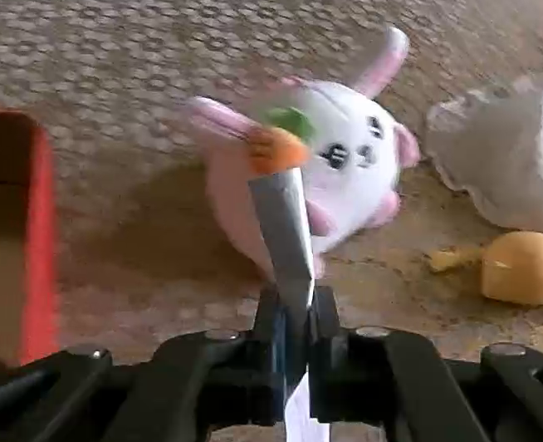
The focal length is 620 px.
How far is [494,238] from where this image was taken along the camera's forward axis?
0.377 meters

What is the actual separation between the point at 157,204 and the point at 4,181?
9.0cm

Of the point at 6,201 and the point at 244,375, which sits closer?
the point at 244,375

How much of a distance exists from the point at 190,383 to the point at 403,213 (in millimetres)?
309

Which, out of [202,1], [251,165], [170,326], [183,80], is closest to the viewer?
[251,165]

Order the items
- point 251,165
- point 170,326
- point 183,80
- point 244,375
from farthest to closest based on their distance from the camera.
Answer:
point 183,80
point 170,326
point 251,165
point 244,375

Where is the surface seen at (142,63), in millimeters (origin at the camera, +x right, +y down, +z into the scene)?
(-95, -113, 435)

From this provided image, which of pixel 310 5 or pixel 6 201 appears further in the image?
pixel 310 5

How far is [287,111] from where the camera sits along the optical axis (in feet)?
0.925

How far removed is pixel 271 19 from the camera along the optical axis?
49.7cm

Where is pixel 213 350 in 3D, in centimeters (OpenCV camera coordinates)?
(-0.9, 2.1, 9.8)

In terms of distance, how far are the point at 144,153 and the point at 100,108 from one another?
0.050 meters

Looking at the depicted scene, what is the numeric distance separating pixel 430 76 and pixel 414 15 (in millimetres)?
96

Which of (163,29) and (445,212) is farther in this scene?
(163,29)

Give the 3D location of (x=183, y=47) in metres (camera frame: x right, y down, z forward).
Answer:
(-0.067, -0.130, 0.455)

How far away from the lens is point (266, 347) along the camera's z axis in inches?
4.25

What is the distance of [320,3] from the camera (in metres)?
0.527

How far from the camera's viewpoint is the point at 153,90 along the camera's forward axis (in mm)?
417

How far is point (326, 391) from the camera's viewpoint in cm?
10.3

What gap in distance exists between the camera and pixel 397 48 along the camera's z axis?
1.015ft

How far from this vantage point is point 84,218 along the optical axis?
33.7 cm

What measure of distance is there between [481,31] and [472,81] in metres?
0.093
